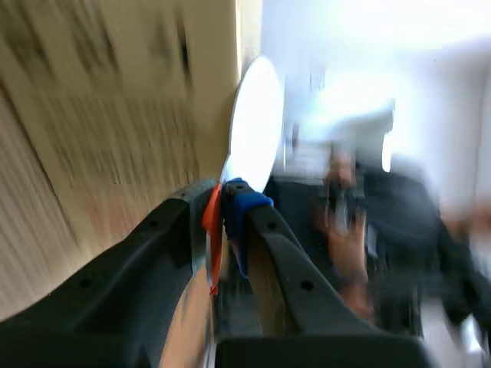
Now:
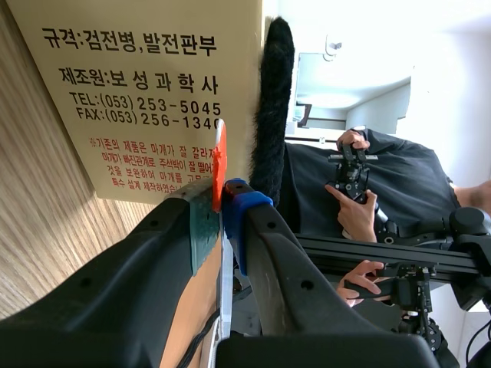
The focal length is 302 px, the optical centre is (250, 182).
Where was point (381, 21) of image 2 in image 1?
[363, 57]
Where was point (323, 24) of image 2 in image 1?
[308, 60]
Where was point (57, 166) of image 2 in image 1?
[42, 219]
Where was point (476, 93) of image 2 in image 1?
[455, 123]
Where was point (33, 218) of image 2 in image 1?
[16, 272]
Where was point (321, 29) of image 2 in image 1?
[307, 64]
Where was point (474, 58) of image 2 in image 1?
[451, 91]
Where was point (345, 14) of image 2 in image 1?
[329, 51]
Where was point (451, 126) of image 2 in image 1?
[435, 154]
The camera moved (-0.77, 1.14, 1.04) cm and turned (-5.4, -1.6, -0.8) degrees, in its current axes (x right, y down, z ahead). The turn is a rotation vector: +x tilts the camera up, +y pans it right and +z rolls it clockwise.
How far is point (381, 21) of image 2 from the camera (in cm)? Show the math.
Same point in image 1: (363, 57)
Lens distortion: small
Without the rotation = (363, 57) rotated by (5.4, 1.6, 0.8) degrees = (380, 22)
Shift in x = 380 − 381 = -1 px, too small to triangulate
Depth ≈ 218.0 cm
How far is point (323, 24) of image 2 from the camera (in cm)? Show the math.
Same point in image 1: (308, 60)
Lens distortion: small
Without the rotation = (308, 60) rotated by (5.4, 1.6, 0.8) degrees = (322, 26)
Shift in y = 26 − 24 = 2 px, too small to triangulate
Depth ≈ 234.1 cm
